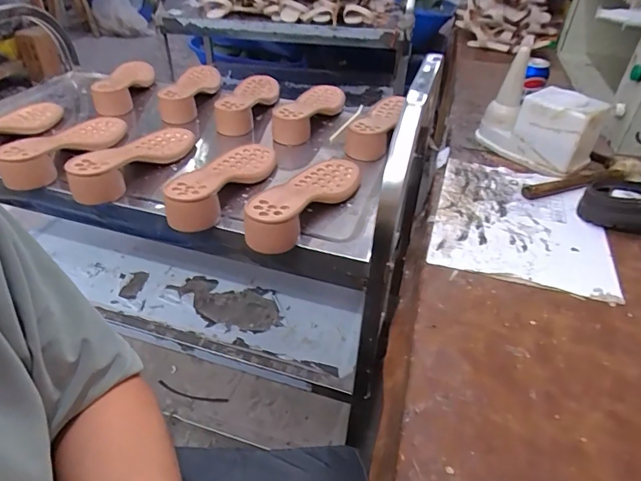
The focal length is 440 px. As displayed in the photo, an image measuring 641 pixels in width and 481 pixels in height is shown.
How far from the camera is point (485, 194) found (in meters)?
0.72

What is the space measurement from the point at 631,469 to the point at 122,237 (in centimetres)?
96.0

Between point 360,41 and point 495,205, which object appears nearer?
point 495,205

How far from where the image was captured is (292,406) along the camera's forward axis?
1.00 metres

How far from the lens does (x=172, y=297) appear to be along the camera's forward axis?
857 mm

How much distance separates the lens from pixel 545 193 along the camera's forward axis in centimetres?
71.2

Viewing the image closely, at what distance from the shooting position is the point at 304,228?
57.9 cm

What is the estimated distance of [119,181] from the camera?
618mm

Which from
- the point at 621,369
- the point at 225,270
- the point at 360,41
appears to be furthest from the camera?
the point at 360,41

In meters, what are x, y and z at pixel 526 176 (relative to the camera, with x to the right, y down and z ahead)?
(0.357, -0.111, 0.767)

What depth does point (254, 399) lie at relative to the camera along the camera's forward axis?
1.01 meters

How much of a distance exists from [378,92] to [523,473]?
1.59 m

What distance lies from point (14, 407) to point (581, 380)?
48.4cm

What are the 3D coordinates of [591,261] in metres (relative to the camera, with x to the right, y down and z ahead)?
(0.362, 0.028, 0.590)

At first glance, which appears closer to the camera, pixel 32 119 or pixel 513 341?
pixel 513 341

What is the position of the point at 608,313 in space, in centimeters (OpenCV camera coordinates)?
(34.2, 8.6, 52.4)

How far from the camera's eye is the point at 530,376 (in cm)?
45.1

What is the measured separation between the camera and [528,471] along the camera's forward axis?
1.237 ft

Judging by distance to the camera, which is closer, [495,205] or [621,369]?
[621,369]

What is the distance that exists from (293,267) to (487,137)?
0.52 meters

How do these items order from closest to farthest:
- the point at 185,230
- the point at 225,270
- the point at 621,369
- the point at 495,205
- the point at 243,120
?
the point at 621,369, the point at 185,230, the point at 495,205, the point at 243,120, the point at 225,270

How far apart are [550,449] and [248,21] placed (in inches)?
61.41

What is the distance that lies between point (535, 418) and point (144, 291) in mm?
723
